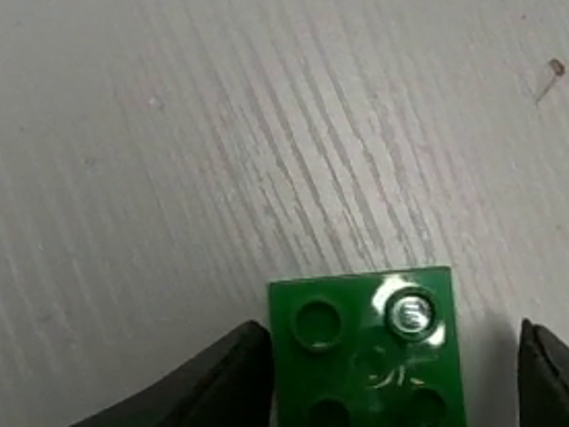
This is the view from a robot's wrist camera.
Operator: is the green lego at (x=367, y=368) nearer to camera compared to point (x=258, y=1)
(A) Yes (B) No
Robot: A
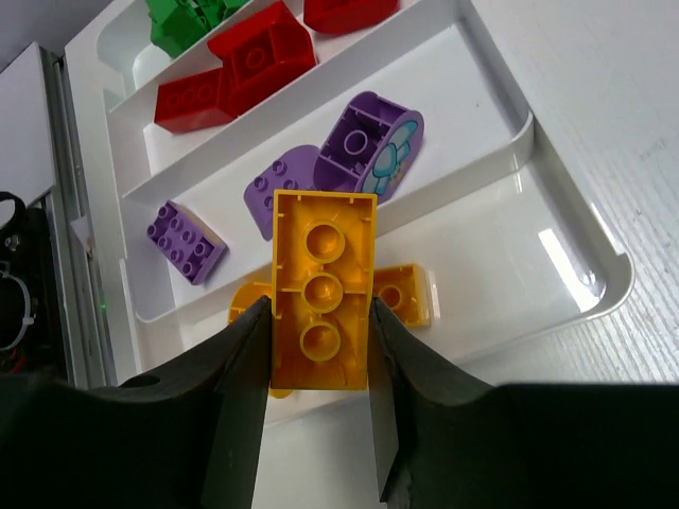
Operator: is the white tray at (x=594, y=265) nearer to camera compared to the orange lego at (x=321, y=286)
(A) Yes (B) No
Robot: B
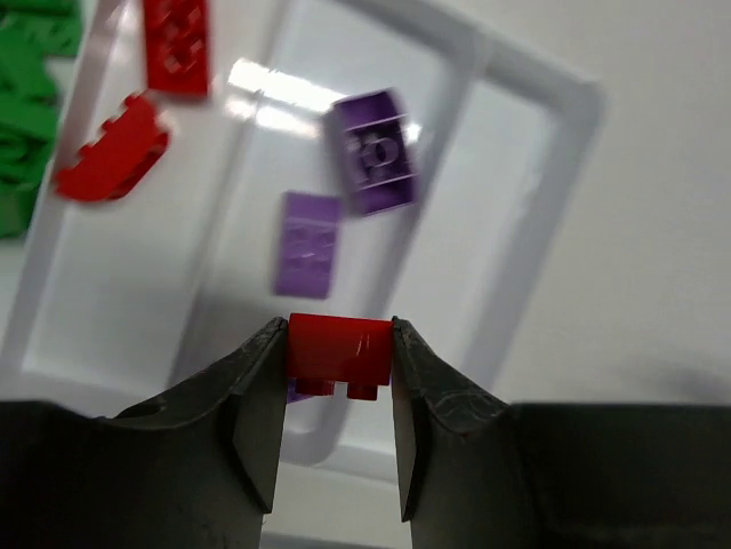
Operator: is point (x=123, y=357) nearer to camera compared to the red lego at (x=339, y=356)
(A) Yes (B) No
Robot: B
